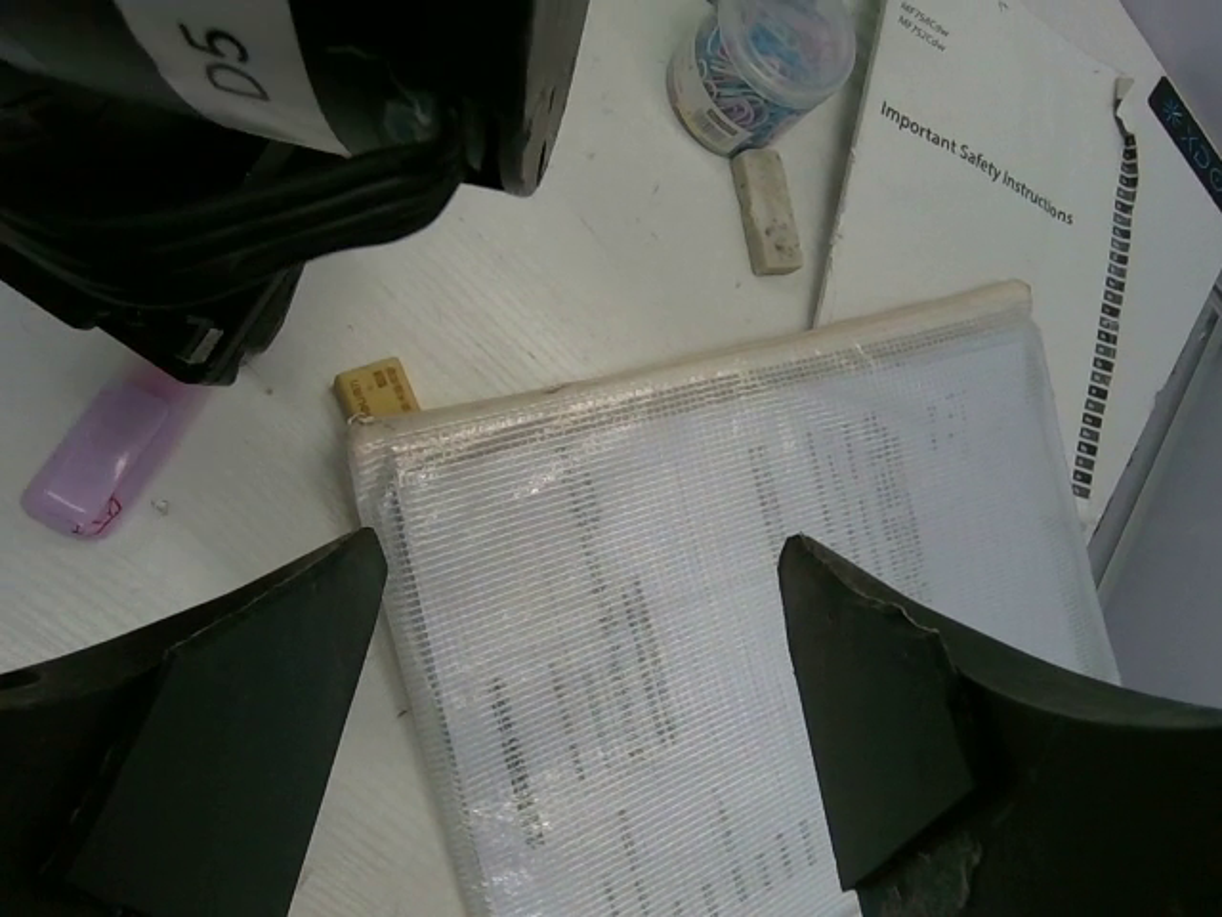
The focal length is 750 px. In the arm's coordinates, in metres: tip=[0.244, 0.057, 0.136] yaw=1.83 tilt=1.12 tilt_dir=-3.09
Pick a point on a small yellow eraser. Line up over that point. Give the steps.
Small yellow eraser: at (375, 390)
Where the gripper would land: (458, 574)
Error right in the picture ≈ -0.031 m
Error up in the picture ≈ 0.059 m
Picture right, in the arm's axes = (cos(yaw), sin(yaw)) = (cos(1.83), sin(1.83)) = (-0.256, 0.967)
Picture up, in the arm's axes = (-sin(yaw), cos(yaw)) = (-0.967, -0.256)
Move = error right × picture right + error up × picture up = -0.031 × (-0.256, 0.967) + 0.059 × (-0.967, -0.256) = (-0.049, -0.045) m
Target = tip + move = (0.244, 0.057) + (-0.049, -0.045) = (0.195, 0.012) m
Length of the move = √((-0.049)² + (-0.045)²) = 0.067 m
Lined up before moving (within 0.02 m)? 0.067 ≥ 0.02, so no
